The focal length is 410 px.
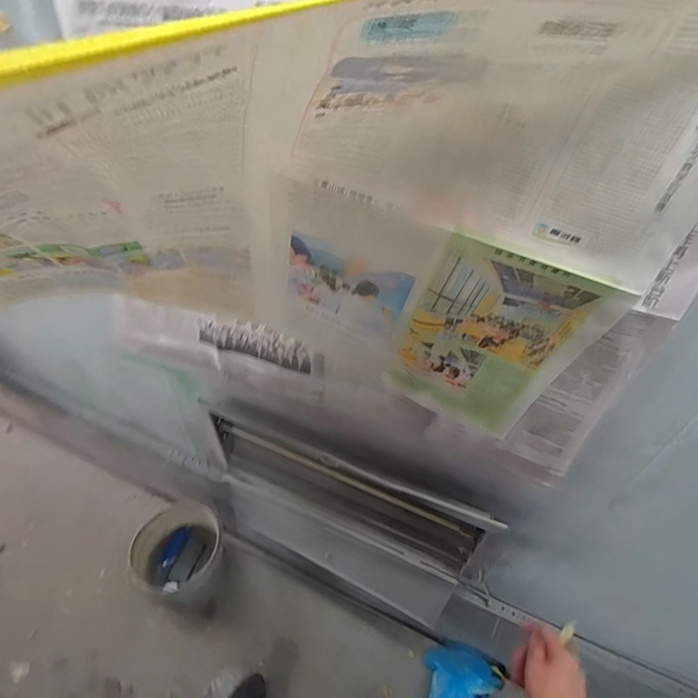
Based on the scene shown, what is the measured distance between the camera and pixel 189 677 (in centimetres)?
131.2

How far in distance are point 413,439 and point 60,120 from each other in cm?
68.5

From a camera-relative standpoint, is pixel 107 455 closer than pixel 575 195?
No

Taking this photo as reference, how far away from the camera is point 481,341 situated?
0.507 metres

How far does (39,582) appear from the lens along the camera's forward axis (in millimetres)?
1520

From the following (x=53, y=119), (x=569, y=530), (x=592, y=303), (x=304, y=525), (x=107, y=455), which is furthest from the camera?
(x=107, y=455)

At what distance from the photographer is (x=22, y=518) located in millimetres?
1681

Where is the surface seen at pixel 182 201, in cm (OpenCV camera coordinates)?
(-16.4, -14.5, 40.8)

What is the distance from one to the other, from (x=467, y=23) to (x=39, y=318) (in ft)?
5.452

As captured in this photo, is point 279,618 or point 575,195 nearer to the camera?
point 575,195

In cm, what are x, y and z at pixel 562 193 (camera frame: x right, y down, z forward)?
(19.8, -14.4, 38.4)

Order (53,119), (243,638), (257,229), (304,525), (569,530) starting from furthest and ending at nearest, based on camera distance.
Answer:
(243,638) > (304,525) > (569,530) > (257,229) > (53,119)

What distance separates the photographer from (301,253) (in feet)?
1.630

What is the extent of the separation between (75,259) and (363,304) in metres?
0.350

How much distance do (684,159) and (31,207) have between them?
56.4cm

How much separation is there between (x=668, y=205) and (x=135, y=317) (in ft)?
2.469

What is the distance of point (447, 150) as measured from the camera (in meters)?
0.373

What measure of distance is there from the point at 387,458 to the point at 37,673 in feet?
4.622

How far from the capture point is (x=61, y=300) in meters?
1.445

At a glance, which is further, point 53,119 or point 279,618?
point 279,618

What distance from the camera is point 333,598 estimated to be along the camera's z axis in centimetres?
145.2

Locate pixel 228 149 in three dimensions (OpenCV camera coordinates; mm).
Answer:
(-101, -167, 347)

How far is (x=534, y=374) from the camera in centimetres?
51.8
